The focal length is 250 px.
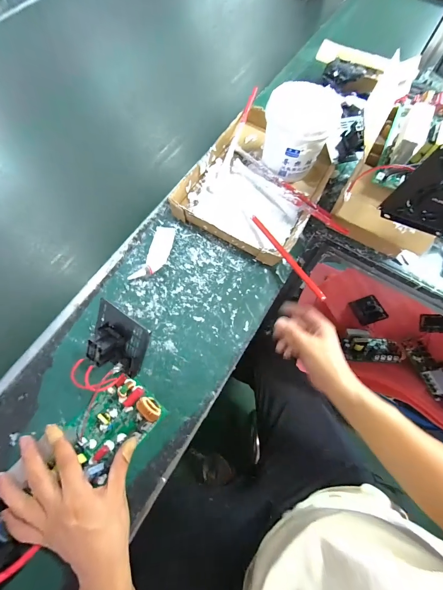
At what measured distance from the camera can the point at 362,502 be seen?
411 millimetres

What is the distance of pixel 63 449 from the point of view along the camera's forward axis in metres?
0.292

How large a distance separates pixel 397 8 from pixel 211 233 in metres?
1.133

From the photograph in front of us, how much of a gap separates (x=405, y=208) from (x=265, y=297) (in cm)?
22.5

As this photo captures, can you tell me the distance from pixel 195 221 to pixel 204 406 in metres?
0.318

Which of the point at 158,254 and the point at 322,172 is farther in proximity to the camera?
the point at 322,172

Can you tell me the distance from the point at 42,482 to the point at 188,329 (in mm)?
249

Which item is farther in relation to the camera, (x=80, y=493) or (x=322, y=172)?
(x=322, y=172)

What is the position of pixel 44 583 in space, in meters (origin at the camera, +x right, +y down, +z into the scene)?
(-0.218, 0.356, 0.312)

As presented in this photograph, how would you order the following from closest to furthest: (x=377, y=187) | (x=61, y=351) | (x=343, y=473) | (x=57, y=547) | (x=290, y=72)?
(x=57, y=547) → (x=377, y=187) → (x=61, y=351) → (x=343, y=473) → (x=290, y=72)

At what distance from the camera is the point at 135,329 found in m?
0.344

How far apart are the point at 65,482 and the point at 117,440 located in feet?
0.254

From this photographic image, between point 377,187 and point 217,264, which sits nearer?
point 377,187

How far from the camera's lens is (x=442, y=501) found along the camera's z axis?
11.53 inches

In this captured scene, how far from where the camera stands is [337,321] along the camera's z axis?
0.872 m

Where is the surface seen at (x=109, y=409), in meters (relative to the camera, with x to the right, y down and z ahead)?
(-0.161, 0.166, 0.366)

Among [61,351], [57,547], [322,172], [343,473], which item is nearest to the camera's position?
[57,547]

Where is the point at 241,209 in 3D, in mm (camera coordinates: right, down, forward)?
(39, -168, 495)

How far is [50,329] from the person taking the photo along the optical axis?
1.380 feet

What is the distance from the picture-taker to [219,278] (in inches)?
17.68

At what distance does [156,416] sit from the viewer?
34.4 centimetres

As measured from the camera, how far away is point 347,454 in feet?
1.556

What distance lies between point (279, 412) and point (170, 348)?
0.316 meters
